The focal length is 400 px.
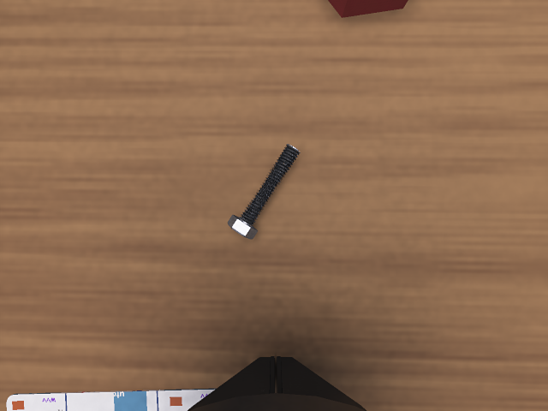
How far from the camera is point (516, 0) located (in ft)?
0.465

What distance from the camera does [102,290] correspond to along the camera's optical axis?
0.147 meters

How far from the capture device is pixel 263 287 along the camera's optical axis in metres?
0.145

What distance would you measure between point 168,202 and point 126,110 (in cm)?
3.7

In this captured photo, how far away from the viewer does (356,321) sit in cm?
14.4

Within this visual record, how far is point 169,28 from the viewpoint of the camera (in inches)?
5.72

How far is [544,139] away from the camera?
0.142 m

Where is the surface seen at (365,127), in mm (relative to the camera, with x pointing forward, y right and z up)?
(144, 33, 28)

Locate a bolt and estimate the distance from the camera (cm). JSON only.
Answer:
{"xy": [264, 194], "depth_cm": 13.8}

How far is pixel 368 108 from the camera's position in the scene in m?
0.143

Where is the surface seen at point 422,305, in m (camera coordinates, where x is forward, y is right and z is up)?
(0.143, 0.054, -0.036)

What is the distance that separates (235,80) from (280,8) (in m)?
0.031

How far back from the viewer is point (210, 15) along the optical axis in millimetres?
145
